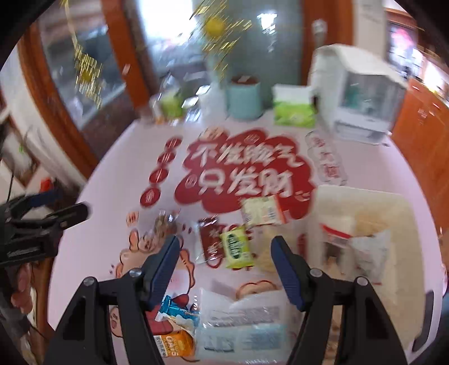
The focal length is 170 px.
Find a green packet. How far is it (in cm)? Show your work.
Pixel: (236, 247)
Edge pixels: (232, 228), (241, 268)
Apparent size = √((241 - 232)² + (268 - 228)²) = 41 px
Real size ≈ 6.9 cm
Distance from the camera = focal length × real size / apparent size = 170 × 6.9 / 41 = 28.6 cm
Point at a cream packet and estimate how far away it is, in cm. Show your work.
Pixel: (262, 210)
Edge pixels: (243, 213), (279, 209)
Apparent size = √((279 - 243)² + (213 - 209)²) = 36 px
Real size ≈ 6.9 cm
Distance from the camera = focal length × real size / apparent size = 170 × 6.9 / 36 = 32.6 cm
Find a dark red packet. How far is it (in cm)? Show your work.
Pixel: (209, 242)
Edge pixels: (200, 240), (219, 236)
Apparent size = √((219 - 200)² + (240 - 236)²) = 19 px
Real size ≈ 3.3 cm
Distance from the camera = focal length × real size / apparent size = 170 × 3.3 / 19 = 29.5 cm
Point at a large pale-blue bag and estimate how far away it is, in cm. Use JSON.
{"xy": [246, 328], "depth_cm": 18.2}
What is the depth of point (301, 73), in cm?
45.2
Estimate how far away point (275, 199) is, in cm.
32.7
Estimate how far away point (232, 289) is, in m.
0.246
